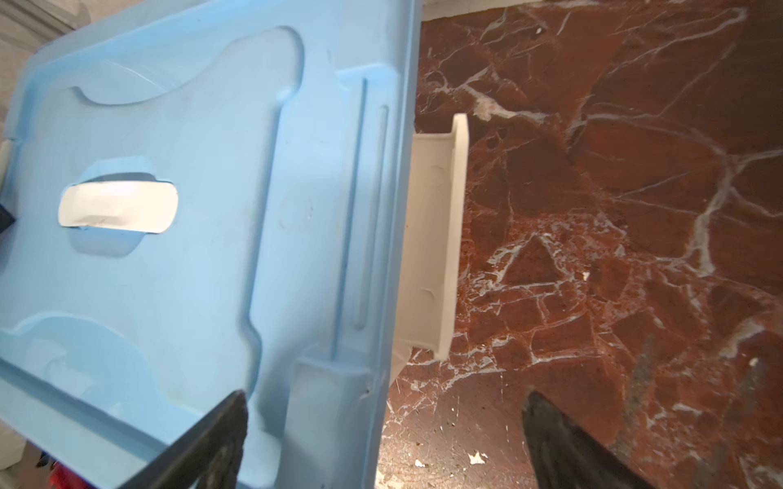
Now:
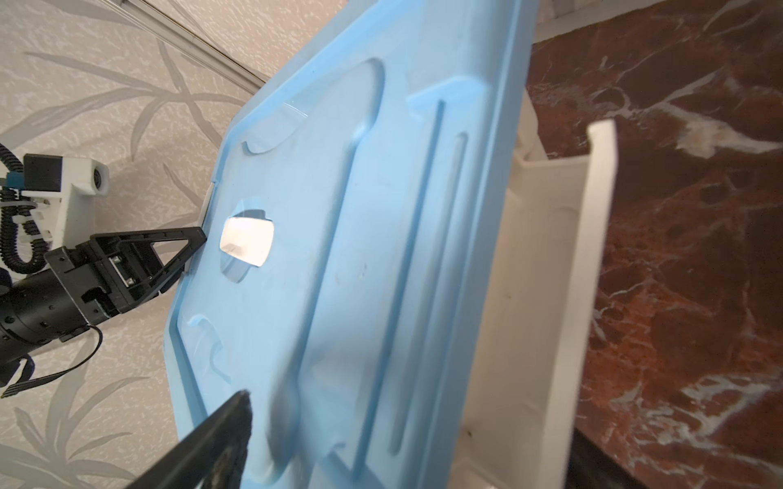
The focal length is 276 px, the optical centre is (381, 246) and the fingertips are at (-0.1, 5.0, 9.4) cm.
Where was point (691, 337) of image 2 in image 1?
[489, 229]
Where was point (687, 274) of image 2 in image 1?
[484, 193]
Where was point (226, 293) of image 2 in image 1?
[99, 273]
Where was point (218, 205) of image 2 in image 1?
[35, 170]
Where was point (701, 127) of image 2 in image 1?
[483, 101]
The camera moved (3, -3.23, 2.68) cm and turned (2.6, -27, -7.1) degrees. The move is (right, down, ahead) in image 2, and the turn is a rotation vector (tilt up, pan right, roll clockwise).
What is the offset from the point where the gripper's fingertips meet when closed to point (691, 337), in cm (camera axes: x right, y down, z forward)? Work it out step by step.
Match in image 1: (489, 229)
Lens distortion: small, but non-square pixels can throw off triangulation
Estimated depth: about 15.1 cm
Right of the camera: about 17.1 cm
Down from the camera: about 4.7 cm
Offset = (right, down, depth) - fingertips = (17.1, 4.7, 15.1) - (-0.1, 5.0, 9.4) = (17.2, -0.3, 5.7) cm
Between the fingers? no
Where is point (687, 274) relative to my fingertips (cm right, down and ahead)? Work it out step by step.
Match in image 1: (484, 193)
Lens distortion: small, but non-square pixels can throw off triangulation
Estimated depth: about 15.8 cm
Right of the camera = (x - centre x) * depth / focal length = (687 - 381) * 15.8 / 276 = 17.5 cm
Down from the camera = (y - centre y) * depth / focal length = (274 - 246) * 15.8 / 276 = 1.6 cm
Offset = (right, down, depth) - fingertips = (17.5, 1.6, 15.8) - (-0.1, 5.0, 9.4) = (17.6, -3.4, 6.4) cm
Between the fingers? no
